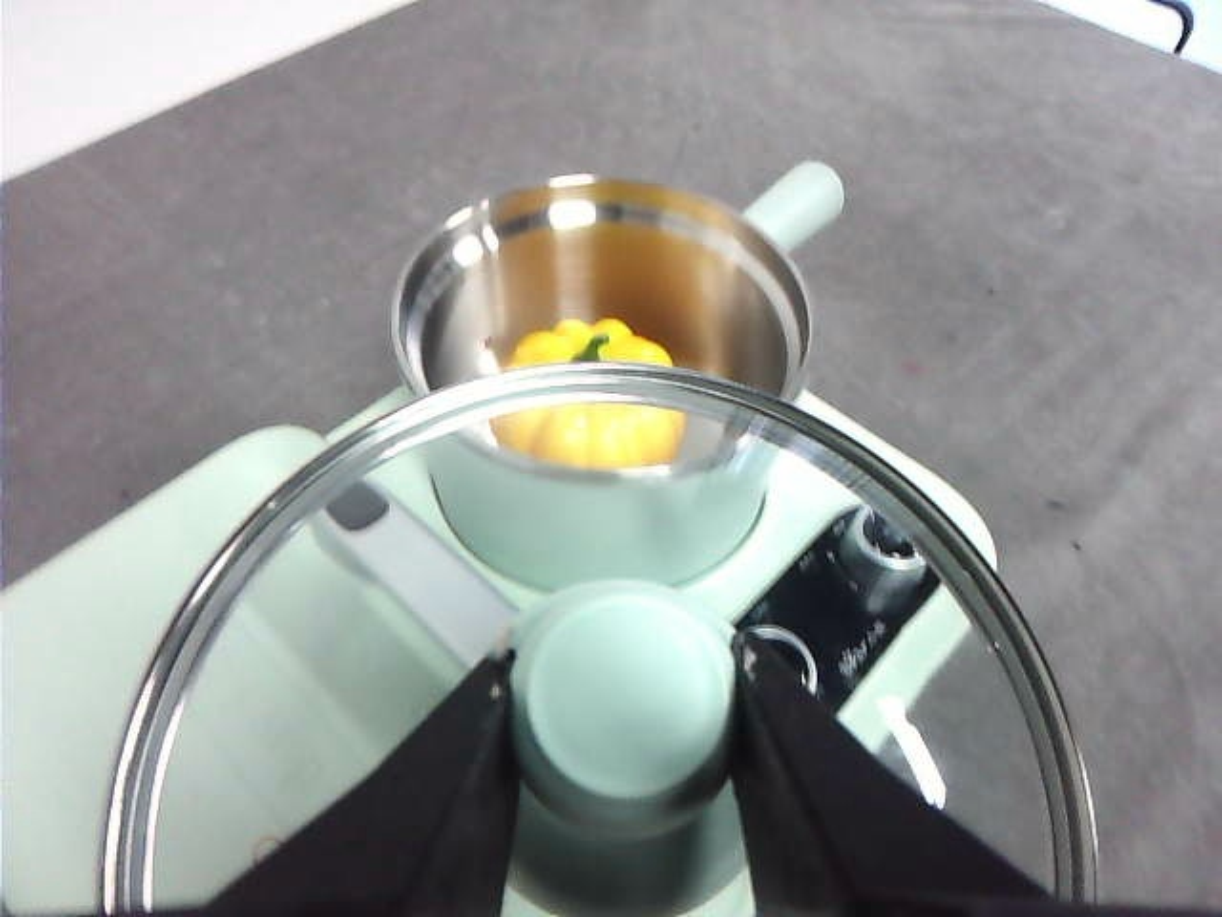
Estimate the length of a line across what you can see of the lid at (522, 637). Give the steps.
Actual size ≈ 15.5 cm
Edges: (167, 634), (1034, 642)
Apparent size = √((1034 - 167)² + (642 - 634)²) = 867 px
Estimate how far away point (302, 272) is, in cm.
53.5
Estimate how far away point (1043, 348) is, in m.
0.514
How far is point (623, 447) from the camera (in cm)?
32.5
